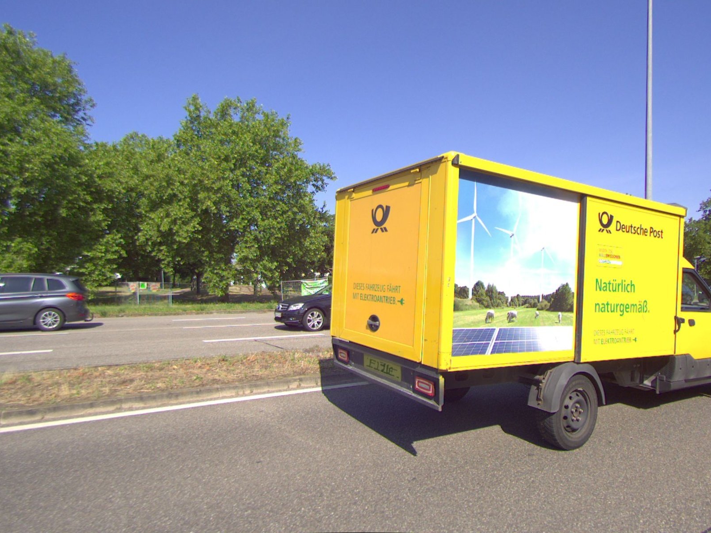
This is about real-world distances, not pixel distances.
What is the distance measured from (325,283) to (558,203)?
2.21 m

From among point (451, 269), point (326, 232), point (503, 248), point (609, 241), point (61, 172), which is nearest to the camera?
point (326, 232)

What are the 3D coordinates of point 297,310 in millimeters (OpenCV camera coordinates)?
(-367, 269, 2783)

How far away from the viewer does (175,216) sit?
2819cm

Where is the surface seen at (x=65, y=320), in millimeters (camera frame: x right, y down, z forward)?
(-8225, 1491, 12629)

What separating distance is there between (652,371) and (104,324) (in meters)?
13.6

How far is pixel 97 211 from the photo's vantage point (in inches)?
1109

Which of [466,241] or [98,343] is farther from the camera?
[98,343]

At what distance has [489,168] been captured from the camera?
10.5 feet

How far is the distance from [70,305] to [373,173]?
13047 millimetres

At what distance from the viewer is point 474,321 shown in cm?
323

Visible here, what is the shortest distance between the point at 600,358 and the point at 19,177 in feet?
92.2

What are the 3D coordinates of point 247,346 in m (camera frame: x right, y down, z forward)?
(-2.06, 1.48, 8.44)

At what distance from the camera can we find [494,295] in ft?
11.0

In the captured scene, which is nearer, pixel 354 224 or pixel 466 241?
pixel 354 224

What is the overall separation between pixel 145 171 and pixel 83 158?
465 cm

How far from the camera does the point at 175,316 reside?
54.7 feet

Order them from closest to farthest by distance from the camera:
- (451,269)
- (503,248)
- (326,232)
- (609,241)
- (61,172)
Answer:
(326,232) → (451,269) → (503,248) → (609,241) → (61,172)

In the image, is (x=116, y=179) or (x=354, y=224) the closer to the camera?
(x=354, y=224)

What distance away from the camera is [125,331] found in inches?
446

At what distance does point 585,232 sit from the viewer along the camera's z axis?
3803 millimetres

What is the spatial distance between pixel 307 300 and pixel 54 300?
12.8 metres

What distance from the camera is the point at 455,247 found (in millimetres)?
3126
